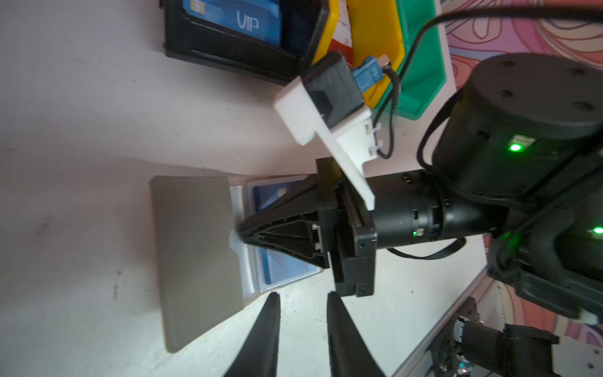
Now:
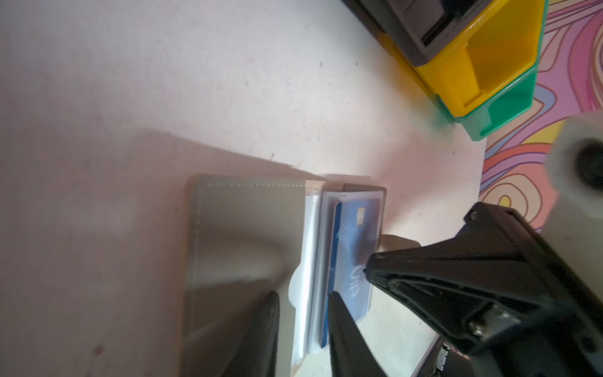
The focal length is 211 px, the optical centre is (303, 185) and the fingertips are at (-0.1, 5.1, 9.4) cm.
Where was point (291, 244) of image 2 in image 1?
[226, 215]
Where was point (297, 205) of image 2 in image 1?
[224, 191]
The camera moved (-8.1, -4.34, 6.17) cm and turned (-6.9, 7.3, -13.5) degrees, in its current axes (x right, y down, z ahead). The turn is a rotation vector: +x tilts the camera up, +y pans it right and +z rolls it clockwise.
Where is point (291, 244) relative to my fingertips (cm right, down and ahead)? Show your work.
Same point in image 1: (226, 215)
Lens distortion: small
Corrected for the turn = (226, 215) rotated by (6.9, -7.3, 13.5) degrees = (192, 168)
Shift in x = 192 - 291 = -99 px
Pixels from centre = 192 - 303 = -111 px
Depth = (focal length * move right - pixels from centre * move ahead) / shift = (211 * (-8.1) - (-111) * 6.17) / (-99) = (-1709.1 - (-684.87)) / (-99) = -1024.23 / (-99) = 10.3 cm
Right of the camera ~ -0.6 cm
Down from the camera ~ 2.7 cm
From the fingertips = (right, down, depth) - fingertips = (-0.6, 2.7, 10.3) - (-0.1, 5.1, 9.4) = (-0.5, -2.4, 0.9) cm
Between the fingers? no
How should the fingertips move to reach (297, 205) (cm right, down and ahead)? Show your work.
Same point in image 1: (224, 191)
Lens distortion: small
Corrected for the turn = (224, 191) rotated by (6.9, -7.3, 13.5) degrees = (195, 142)
Shift in x = 195 - 297 = -102 px
Pixels from centre = 195 - 303 = -108 px
Depth = (focal length * move right - pixels from centre * move ahead) / shift = (211 * (-8.1) - (-108) * 6.17) / (-102) = (-1709.1 - (-666.36)) / (-102) = -1042.74 / (-102) = 10.2 cm
Right of the camera = (x - centre x) * depth / focal length = (297 - 303) * 10.2 / 211 = -0.3 cm
Down from the camera = (y - centre y) * depth / focal length = (205 - 185) * 10.2 / 211 = 1.0 cm
From the fingertips = (right, down, depth) - fingertips = (-0.3, 1.0, 10.2) - (-0.1, 5.1, 9.4) = (-0.2, -4.1, 0.8) cm
Between the fingers? no
